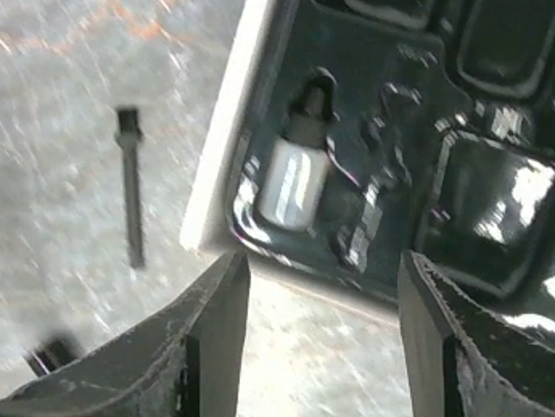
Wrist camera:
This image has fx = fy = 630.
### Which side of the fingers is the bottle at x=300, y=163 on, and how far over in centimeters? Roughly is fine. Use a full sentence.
The side-to-side move that centers the gripper on the bottle at x=300, y=163 is 1cm left.

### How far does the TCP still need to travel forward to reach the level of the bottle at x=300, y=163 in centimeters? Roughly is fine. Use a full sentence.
Looking down the gripper's axis, the fingertips are behind the bottle at x=300, y=163 by 8cm.

